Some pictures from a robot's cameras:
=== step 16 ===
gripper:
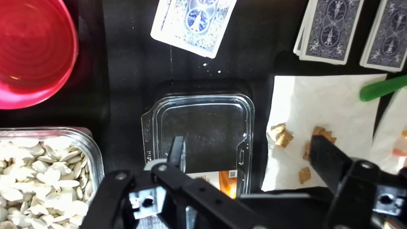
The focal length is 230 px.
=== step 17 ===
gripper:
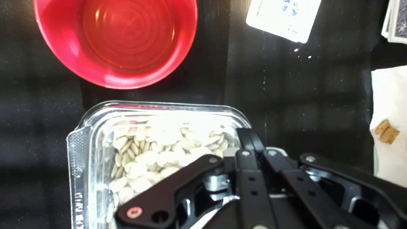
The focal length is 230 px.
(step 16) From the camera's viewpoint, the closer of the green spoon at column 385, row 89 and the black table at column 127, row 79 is the black table.
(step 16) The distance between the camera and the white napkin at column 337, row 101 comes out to 311 millimeters.
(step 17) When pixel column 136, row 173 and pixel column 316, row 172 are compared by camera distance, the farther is pixel column 136, row 173.
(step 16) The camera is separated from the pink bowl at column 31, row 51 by 230 millimeters.
